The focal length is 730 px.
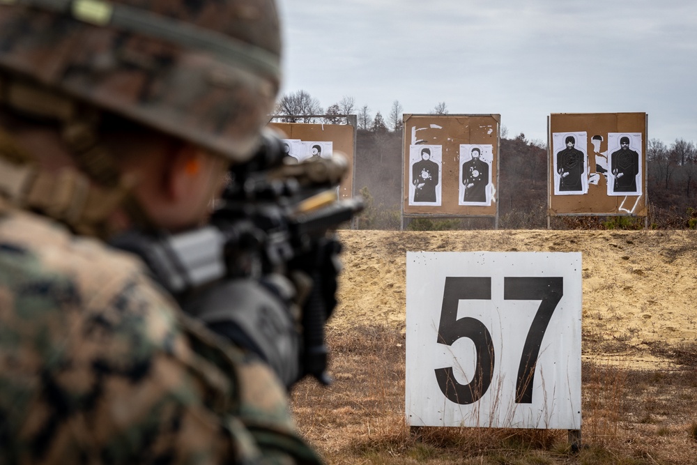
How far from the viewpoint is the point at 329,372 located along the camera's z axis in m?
8.50

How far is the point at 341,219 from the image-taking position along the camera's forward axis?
1.69 m

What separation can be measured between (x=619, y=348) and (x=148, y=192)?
419 inches

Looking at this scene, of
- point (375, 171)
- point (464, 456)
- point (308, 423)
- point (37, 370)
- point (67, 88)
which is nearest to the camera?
point (37, 370)

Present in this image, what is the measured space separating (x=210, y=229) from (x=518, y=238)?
496 inches

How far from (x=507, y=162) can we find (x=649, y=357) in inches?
1213

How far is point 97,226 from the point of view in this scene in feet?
2.99

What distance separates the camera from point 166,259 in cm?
87

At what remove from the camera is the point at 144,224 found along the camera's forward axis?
3.11 feet

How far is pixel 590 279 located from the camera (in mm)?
12383

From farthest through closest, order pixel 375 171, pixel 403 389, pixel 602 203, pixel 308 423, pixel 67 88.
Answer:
pixel 375 171 > pixel 602 203 > pixel 403 389 > pixel 308 423 > pixel 67 88

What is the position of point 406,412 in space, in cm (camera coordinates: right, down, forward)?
(42, 133, 536)

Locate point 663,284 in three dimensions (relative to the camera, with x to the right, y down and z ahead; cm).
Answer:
(526, 86, 1209)

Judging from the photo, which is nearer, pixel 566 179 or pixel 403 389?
pixel 403 389

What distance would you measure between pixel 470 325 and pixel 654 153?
40968 millimetres

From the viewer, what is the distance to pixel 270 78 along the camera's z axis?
1.06 metres

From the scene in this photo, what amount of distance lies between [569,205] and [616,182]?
104 cm

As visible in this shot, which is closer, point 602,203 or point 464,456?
point 464,456

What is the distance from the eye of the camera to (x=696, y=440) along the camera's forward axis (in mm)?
5672

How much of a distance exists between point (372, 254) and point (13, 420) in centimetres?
1312

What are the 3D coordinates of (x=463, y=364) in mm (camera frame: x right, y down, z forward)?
(835, 965, 5285)

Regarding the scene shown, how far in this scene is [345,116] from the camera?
53.2ft
